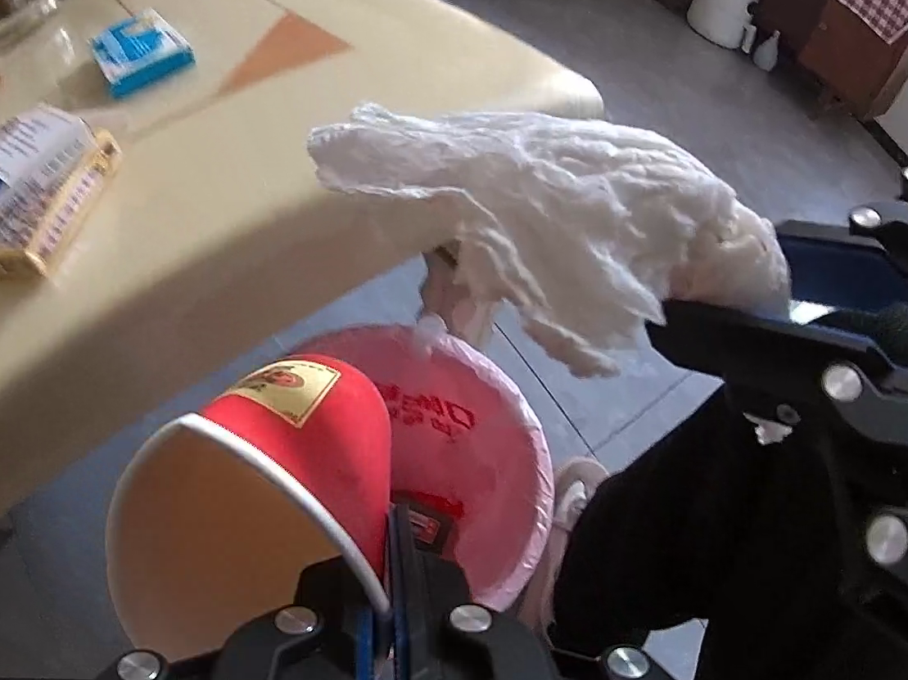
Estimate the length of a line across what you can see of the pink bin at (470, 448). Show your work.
True size ~ 22.2 cm
Opposite edges: (375, 326), (539, 559)
Apparent size = sqrt((539 - 375)**2 + (559 - 326)**2) = 285 px
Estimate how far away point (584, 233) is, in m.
0.071
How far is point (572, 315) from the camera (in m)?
0.070
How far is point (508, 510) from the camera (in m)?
0.404
